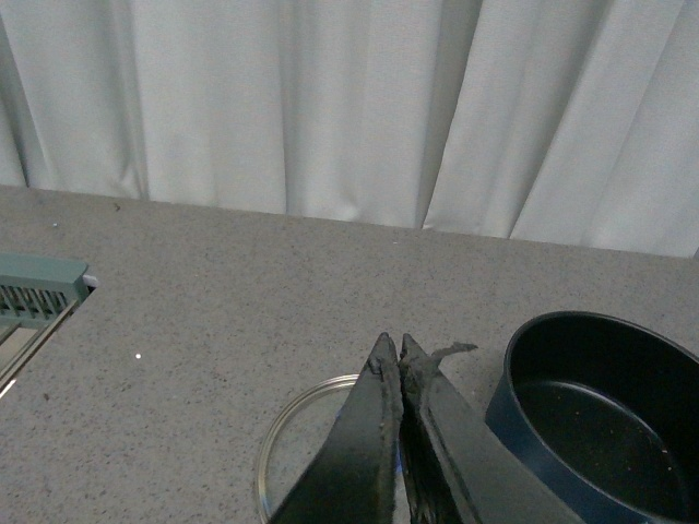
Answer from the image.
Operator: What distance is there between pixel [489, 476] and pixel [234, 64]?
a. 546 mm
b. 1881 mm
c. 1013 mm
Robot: a.
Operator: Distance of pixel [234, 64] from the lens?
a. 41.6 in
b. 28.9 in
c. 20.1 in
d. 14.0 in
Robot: c.
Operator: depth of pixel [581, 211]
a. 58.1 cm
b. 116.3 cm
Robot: a.
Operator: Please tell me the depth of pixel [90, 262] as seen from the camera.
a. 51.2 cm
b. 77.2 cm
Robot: a.
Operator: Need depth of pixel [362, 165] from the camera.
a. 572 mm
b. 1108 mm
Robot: a.
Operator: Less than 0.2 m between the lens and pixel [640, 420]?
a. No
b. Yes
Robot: a.
